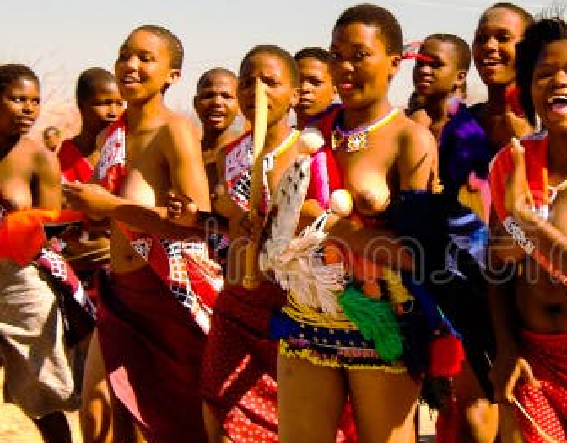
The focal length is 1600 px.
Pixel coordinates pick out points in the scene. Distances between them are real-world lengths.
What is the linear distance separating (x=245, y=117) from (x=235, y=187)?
799 mm

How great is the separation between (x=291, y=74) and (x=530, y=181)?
1.93m

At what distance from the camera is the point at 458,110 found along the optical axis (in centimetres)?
607

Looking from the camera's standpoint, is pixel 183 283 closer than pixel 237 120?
Yes

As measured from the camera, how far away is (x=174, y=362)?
6515mm

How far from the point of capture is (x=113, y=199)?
241 inches

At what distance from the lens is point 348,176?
17.6ft

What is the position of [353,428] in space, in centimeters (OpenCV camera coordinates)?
(27, 81, 620)

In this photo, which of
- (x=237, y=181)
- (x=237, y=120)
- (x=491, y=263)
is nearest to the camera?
(x=491, y=263)

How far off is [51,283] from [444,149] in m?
3.37

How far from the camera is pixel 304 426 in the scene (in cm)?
525

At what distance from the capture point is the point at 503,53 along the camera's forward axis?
6.72m

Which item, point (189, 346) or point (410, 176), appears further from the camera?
point (189, 346)

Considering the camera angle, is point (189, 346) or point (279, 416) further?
point (189, 346)

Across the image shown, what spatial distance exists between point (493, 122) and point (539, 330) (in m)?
2.01

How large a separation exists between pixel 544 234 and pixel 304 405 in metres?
1.08

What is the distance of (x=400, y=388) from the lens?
17.3ft

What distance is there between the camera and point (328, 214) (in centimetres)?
523

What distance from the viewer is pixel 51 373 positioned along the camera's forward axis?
8.13 metres

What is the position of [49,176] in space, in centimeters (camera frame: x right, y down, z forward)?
(-113, -22, 791)

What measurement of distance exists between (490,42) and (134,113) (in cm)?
153

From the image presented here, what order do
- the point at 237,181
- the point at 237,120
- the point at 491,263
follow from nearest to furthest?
the point at 491,263, the point at 237,181, the point at 237,120

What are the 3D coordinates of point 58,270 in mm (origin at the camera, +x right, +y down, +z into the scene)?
(-1139, 249, 8245)
